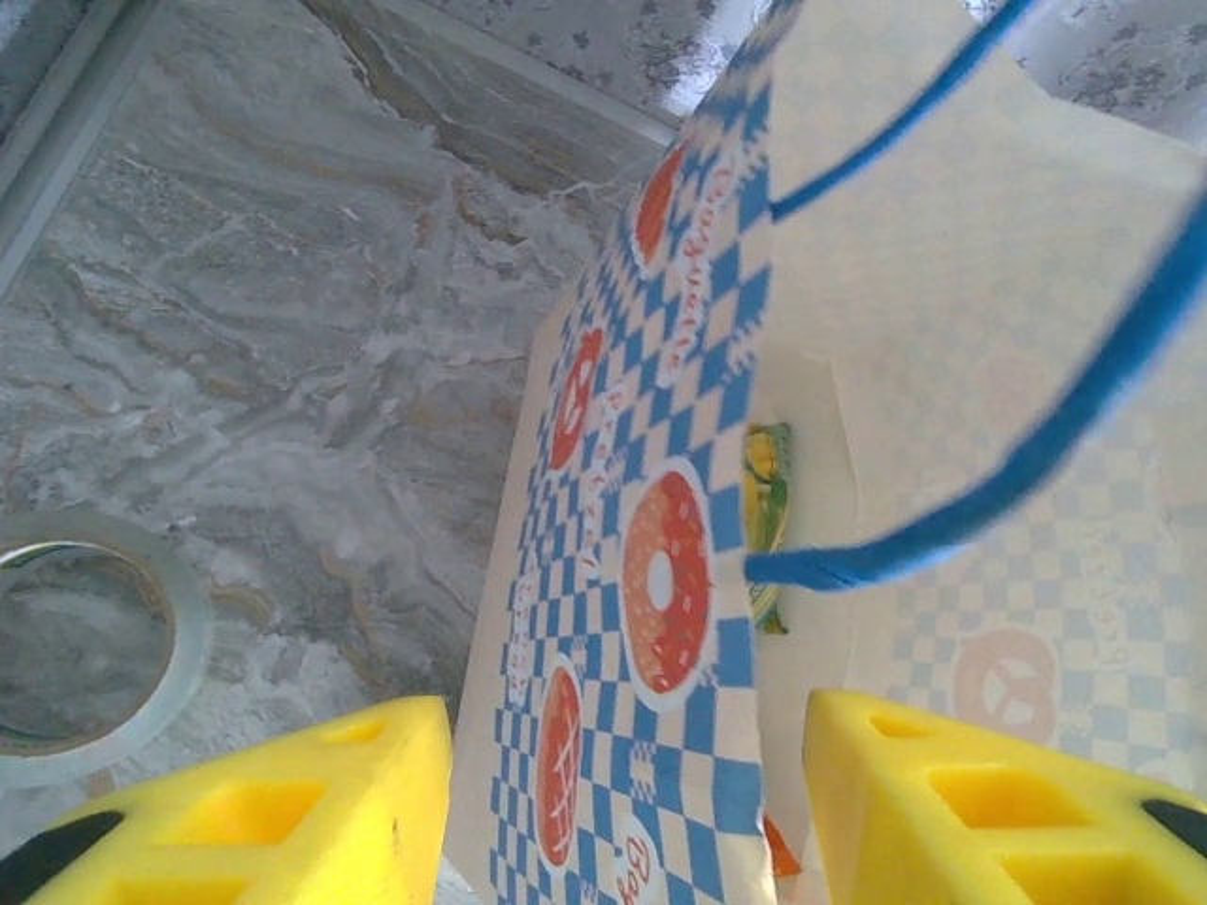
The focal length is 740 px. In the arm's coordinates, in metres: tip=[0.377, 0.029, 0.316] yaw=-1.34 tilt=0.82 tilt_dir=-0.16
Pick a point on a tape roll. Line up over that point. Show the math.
Tape roll: at (34, 538)
Going straight down, the gripper lands at: (395, 692)
Offset right in the image ≈ -0.143 m
Offset up in the image ≈ 0.058 m
Image right, in the arm's axes = (cos(yaw), sin(yaw)) = (cos(-1.34), sin(-1.34)) = (0.229, -0.973)
Image up, in the arm's axes = (-sin(yaw), cos(yaw)) = (0.973, 0.229)
Move = offset right × image right + offset up × image up = -0.143 × (0.229, -0.973) + 0.058 × (0.973, 0.229) = (0.024, 0.152) m
Target = tip + move = (0.377, 0.029) + (0.024, 0.152) = (0.401, 0.181) m
Distance to move = √(0.024² + 0.152²) = 0.154 m
Lined up before moving (within 0.02 m)? 0.154 ≥ 0.02, so no
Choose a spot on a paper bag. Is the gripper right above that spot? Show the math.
Paper bag: at (908, 319)
Going straight down, the gripper lands at: (395, 692)
Offset right in the image ≈ 0.193 m
Offset up in the image ≈ 0.159 m
Image right, in the arm's axes = (cos(yaw), sin(yaw)) = (cos(-1.34), sin(-1.34)) = (0.229, -0.973)
Image up, in the arm's axes = (-sin(yaw), cos(yaw)) = (0.973, 0.229)
Move = offset right × image right + offset up × image up = 0.193 × (0.229, -0.973) + 0.159 × (0.973, 0.229) = (0.199, -0.151) m
Target = tip + move = (0.377, 0.029) + (0.199, -0.151) = (0.576, -0.122) m
Distance to move = √(0.199² + (-0.151)²) = 0.250 m
Lined up (within 0.02 m)? 0.250 ≥ 0.02, so no
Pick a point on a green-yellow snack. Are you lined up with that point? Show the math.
Green-yellow snack: at (764, 462)
Going straight down, the gripper lands at: (395, 692)
Offset right in the image ≈ 0.175 m
Offset up in the image ≈ 0.116 m
Image right, in the arm's axes = (cos(yaw), sin(yaw)) = (cos(-1.34), sin(-1.34)) = (0.229, -0.973)
Image up, in the arm's axes = (-sin(yaw), cos(yaw)) = (0.973, 0.229)
Move = offset right × image right + offset up × image up = 0.175 × (0.229, -0.973) + 0.116 × (0.973, 0.229) = (0.153, -0.144) m
Target = tip + move = (0.377, 0.029) + (0.153, -0.144) = (0.530, -0.115) m
Distance to move = √(0.153² + (-0.144)²) = 0.210 m
Lined up (within 0.02 m)? 0.210 ≥ 0.02, so no
